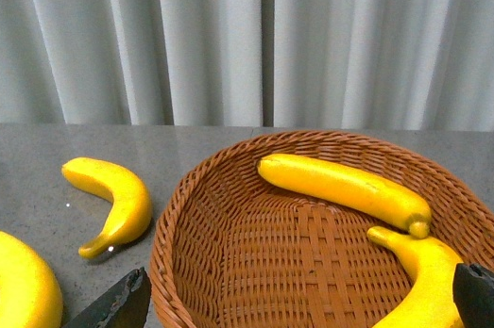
Because of the yellow banana @ x=361, y=190, which side of the frame is the risky lane, right or left?
=> right
For someone standing behind the camera and looking the same way, is the yellow banana @ x=361, y=190 to their left or right?
=> right
